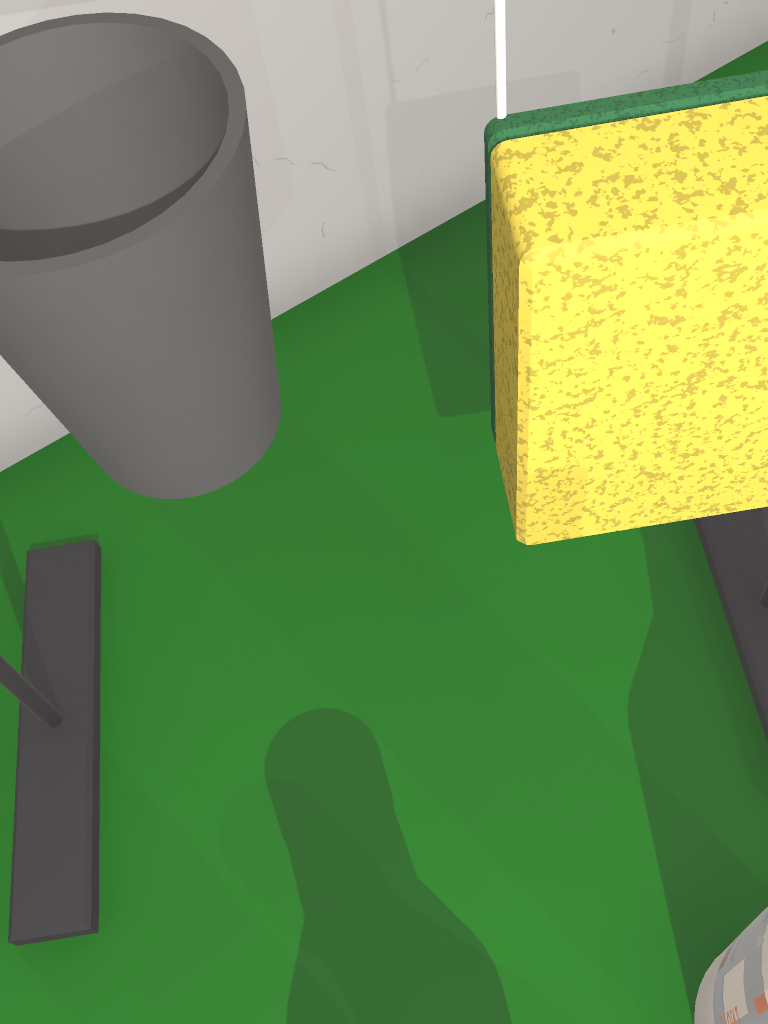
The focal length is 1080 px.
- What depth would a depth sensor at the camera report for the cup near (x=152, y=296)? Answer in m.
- About 0.181 meters
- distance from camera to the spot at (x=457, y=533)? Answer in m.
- About 0.457 meters
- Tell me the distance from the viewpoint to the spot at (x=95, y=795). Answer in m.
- About 0.408 meters
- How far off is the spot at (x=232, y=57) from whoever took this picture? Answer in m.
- About 0.412 meters
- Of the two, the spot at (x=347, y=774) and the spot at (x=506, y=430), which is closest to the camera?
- The spot at (x=506, y=430)
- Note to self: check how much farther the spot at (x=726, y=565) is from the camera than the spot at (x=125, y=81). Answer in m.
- About 0.214 meters
